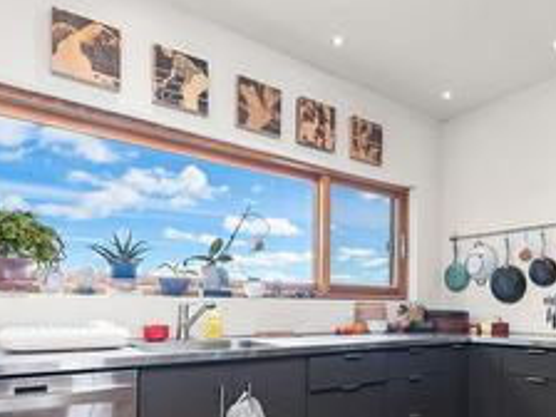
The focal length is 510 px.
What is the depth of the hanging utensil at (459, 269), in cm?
366.6
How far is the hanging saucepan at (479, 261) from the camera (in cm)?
352.1
